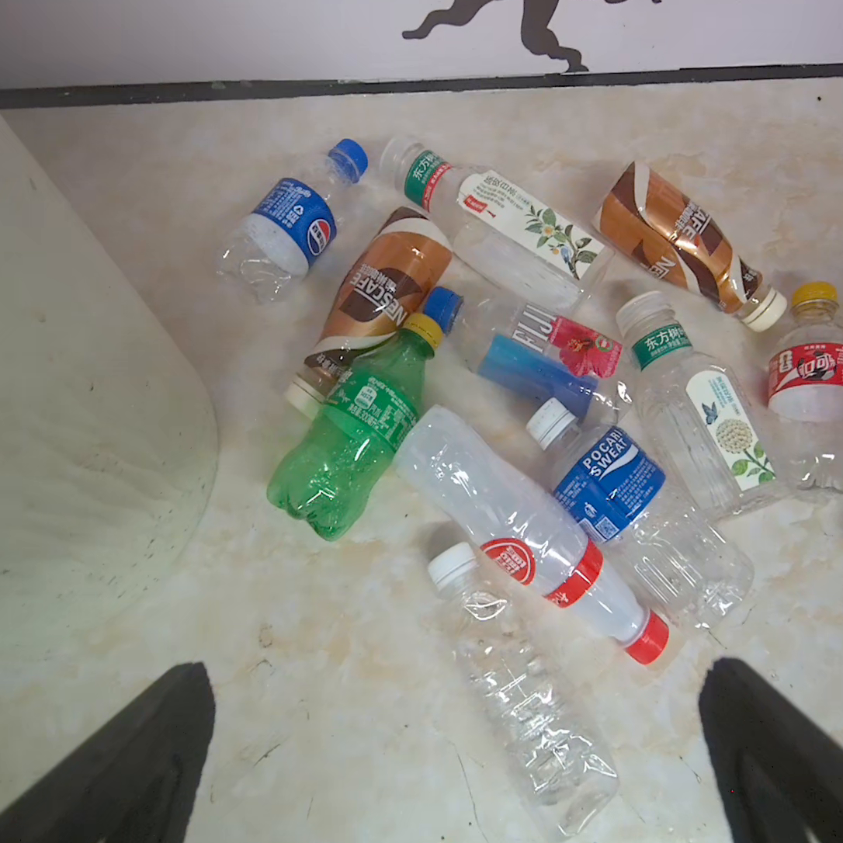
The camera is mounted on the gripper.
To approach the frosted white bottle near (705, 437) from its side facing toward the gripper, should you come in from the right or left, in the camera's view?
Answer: Left.
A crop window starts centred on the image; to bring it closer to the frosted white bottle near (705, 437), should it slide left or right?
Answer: Right.
